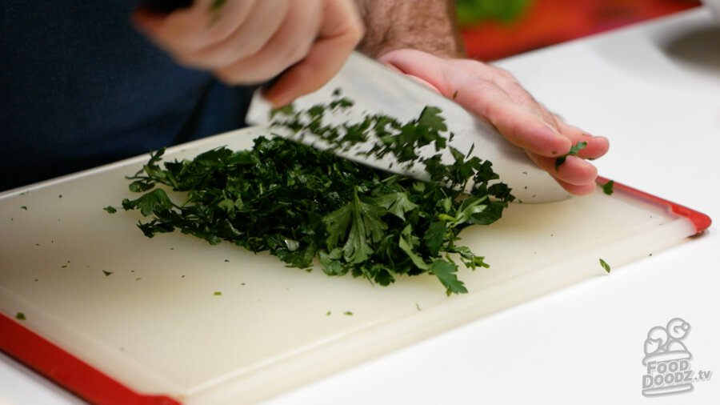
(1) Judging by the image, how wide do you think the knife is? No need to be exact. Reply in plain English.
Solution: From the image, the width of the knife is estimated at 0.05 m.
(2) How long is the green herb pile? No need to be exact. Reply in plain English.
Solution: End to end, the green herb pile spans about 0.22 m.
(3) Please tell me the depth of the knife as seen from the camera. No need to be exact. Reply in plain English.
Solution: The knife lies at roughly 0.73 m from the camera.
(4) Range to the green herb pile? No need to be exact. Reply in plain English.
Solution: The camera sees the green herb pile at a depth of 0.73 m.
